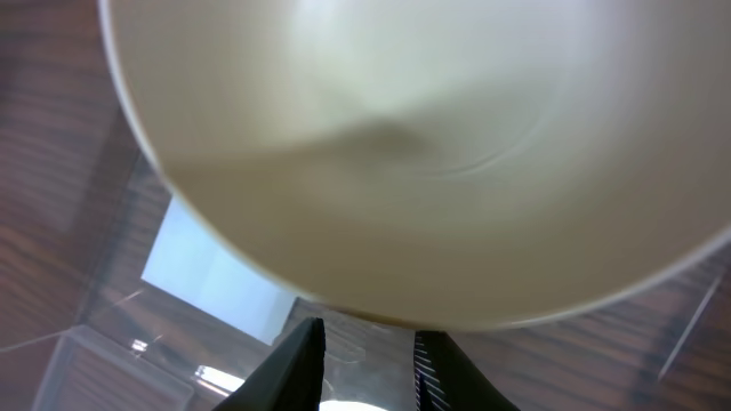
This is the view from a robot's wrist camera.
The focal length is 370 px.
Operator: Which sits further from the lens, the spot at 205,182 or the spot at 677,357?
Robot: spot at 677,357
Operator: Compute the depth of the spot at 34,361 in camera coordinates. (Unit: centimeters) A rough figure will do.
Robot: 19
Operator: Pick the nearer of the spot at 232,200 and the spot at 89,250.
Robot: spot at 232,200
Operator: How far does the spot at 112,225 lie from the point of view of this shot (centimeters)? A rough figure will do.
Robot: 18
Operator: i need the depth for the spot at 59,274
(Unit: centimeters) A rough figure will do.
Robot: 19
